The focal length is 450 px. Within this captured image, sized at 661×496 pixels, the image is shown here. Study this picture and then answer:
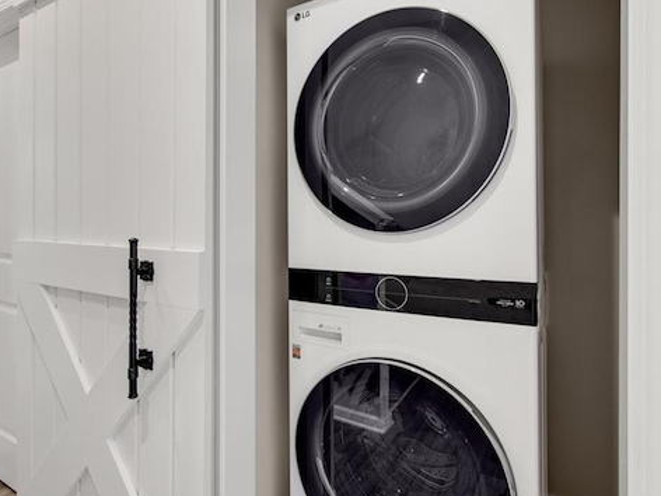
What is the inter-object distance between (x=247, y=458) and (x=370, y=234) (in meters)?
0.69

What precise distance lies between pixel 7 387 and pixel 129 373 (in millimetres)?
1275

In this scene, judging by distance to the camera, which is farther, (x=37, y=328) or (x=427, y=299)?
(x=37, y=328)

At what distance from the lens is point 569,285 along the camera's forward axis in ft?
5.69

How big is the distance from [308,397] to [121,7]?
1.25 m

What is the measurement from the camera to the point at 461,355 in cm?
107

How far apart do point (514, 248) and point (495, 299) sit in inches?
4.7

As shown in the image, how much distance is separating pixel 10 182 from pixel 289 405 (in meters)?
1.63

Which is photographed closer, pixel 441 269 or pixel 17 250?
pixel 441 269

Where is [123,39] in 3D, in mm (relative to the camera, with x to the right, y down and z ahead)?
(-610, -614, 1267)

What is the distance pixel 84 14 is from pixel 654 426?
1771mm

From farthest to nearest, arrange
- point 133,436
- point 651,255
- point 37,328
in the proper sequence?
point 37,328 → point 133,436 → point 651,255

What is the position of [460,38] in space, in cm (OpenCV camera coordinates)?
(30, -48, 104)

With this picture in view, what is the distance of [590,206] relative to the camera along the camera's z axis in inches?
66.8

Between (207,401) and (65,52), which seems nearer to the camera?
(207,401)

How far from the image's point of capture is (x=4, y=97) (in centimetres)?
195

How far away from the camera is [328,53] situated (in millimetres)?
1192

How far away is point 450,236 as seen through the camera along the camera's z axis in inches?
42.2

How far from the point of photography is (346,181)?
1177mm

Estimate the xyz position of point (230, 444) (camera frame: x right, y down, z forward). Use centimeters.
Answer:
(-26, 50, 116)

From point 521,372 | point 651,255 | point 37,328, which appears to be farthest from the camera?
point 37,328

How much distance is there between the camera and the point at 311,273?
1248 millimetres

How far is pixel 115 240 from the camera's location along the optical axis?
132cm
